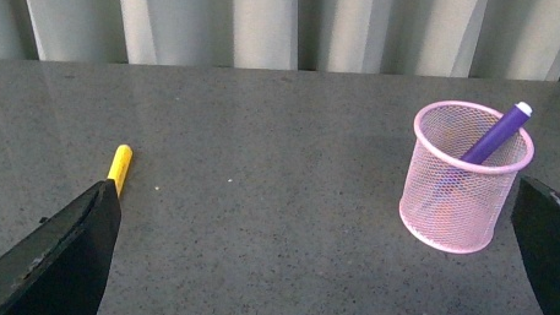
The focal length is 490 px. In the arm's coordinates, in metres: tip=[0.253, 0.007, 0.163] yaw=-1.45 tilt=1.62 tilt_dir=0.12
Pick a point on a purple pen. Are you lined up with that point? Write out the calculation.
Purple pen: at (517, 115)
Spot straight below the gripper: below the image
Gap right in the image ≈ 0.193 m
Gap up in the image ≈ 0.251 m
Image right, in the arm's axes = (cos(yaw), sin(yaw)) = (cos(-1.45), sin(-1.45)) = (0.121, -0.993)
Image up, in the arm's axes = (-sin(yaw), cos(yaw)) = (0.993, 0.121)
Move = gap right × image right + gap up × image up = 0.193 × (0.121, -0.993) + 0.251 × (0.993, 0.121) = (0.273, -0.161) m
Target = tip + move = (0.253, 0.007) + (0.273, -0.161) = (0.526, -0.154) m
Length of the move = √(0.273² + (-0.161)²) = 0.317 m
Lined up (within 0.02 m)? 0.317 ≥ 0.02, so no
